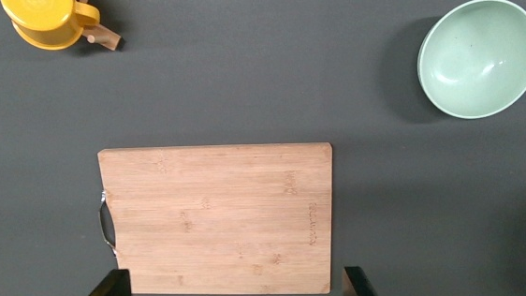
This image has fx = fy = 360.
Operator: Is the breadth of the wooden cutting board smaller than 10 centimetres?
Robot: no
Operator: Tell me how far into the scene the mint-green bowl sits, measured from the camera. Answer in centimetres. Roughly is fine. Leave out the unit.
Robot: 46
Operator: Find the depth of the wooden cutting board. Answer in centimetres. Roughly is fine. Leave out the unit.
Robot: 54
